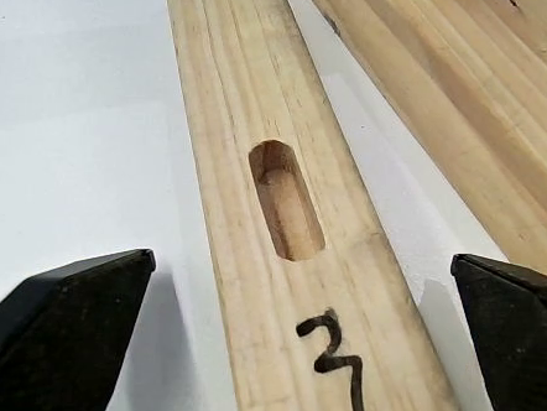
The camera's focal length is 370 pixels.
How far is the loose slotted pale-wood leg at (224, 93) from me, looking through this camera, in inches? 4.2 in.
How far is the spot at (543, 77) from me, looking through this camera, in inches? 4.1 in.
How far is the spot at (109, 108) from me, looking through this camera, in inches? 5.6 in.
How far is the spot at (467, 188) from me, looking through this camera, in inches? 4.5 in.
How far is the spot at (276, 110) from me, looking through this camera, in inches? 4.0 in.
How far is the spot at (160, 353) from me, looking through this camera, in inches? 3.8 in.
